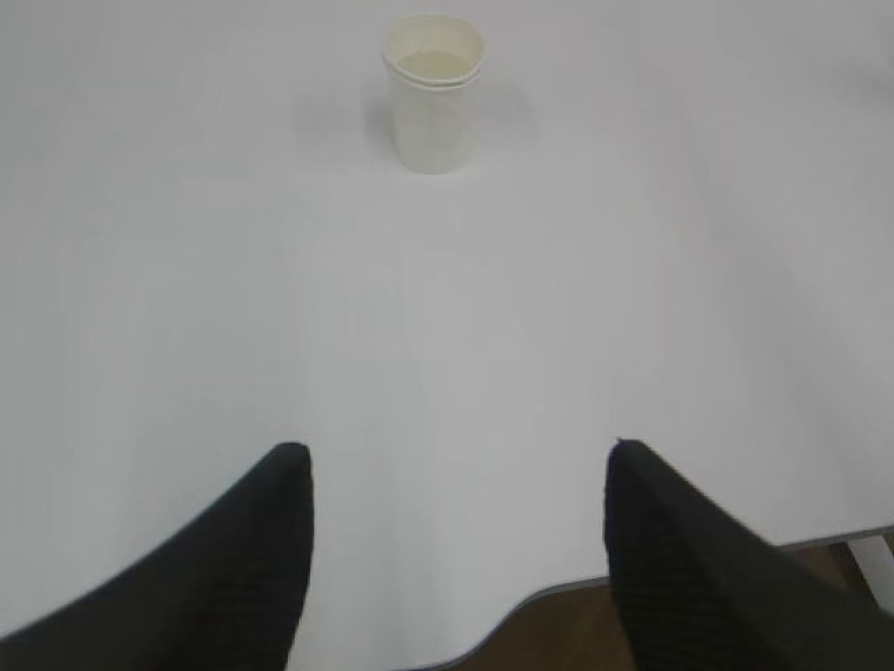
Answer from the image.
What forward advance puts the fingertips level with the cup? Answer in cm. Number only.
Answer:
42
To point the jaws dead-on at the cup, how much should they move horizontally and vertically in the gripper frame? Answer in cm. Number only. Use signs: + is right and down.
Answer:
-1, -7
